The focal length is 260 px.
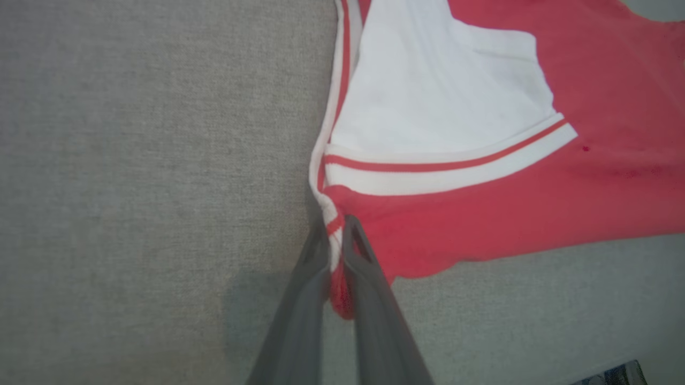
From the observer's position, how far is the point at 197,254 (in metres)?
0.105

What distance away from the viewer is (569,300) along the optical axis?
158 millimetres

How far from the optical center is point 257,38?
131mm

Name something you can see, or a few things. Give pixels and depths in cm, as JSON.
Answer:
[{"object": "red garment", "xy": [534, 202], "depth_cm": 15.4}]

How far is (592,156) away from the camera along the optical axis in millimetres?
164

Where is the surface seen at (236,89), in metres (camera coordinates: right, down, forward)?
(-0.049, -0.045, 0.122)

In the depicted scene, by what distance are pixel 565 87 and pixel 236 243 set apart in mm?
227

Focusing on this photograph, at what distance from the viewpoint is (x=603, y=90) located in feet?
0.604

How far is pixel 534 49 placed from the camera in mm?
171

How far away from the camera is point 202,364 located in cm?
10.1

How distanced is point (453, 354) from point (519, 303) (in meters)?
0.052

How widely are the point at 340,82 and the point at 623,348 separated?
25.4 centimetres

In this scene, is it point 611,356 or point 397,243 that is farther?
point 611,356

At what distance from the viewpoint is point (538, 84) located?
16.7 centimetres

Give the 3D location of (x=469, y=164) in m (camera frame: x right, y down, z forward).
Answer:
(0.071, -0.012, 0.144)

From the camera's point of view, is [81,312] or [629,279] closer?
[81,312]

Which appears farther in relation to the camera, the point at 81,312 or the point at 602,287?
the point at 602,287

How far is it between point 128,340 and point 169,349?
0.049 ft
